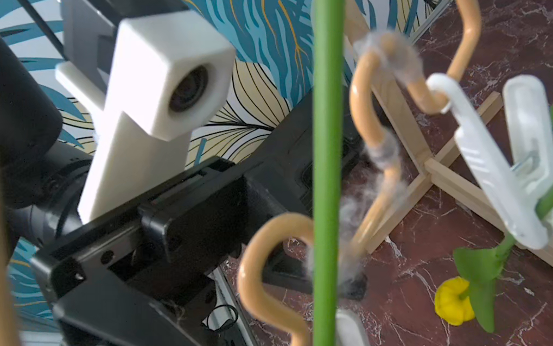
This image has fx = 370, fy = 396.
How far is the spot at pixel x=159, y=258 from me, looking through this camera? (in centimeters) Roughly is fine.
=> roughly 17 centimeters
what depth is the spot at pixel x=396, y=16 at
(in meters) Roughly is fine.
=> roughly 0.75 meters
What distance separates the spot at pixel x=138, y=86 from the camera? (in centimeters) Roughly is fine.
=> roughly 13 centimeters
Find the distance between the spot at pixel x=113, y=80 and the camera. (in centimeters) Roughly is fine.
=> roughly 13 centimeters
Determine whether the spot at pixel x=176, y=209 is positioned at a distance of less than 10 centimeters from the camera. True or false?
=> false
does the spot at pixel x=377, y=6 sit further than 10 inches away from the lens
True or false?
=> true
